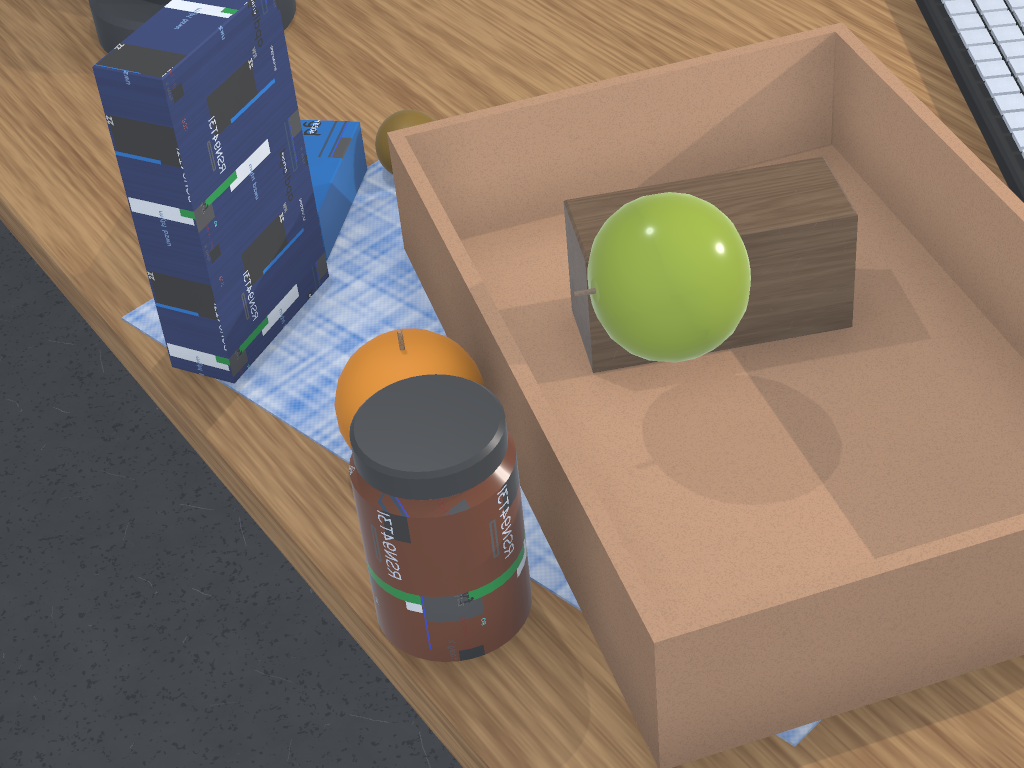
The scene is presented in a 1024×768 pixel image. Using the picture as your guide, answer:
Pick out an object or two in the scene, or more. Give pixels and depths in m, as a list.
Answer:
- box [215, 177]: 0.844 m

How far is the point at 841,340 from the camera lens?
885mm

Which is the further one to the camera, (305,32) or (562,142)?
(305,32)

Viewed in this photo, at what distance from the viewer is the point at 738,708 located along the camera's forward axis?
0.689 m

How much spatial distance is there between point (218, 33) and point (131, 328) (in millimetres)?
195

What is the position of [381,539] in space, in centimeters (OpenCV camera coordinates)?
(-5.2, 6.2, 70.8)

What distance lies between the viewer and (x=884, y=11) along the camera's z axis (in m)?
1.138

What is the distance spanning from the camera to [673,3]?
116.9 cm

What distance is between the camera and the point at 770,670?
68.1 centimetres

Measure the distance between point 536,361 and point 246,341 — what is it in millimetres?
147

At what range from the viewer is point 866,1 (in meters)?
1.150

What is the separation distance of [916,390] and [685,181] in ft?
0.495

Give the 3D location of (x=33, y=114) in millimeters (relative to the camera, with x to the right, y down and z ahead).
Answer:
(-302, -170, 1128)

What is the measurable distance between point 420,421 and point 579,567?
0.323 ft

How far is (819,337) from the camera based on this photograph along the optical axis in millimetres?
888

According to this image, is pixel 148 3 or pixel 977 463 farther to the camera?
pixel 148 3

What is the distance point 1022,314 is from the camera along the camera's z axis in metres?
0.852

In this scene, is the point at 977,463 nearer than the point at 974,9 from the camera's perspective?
Yes
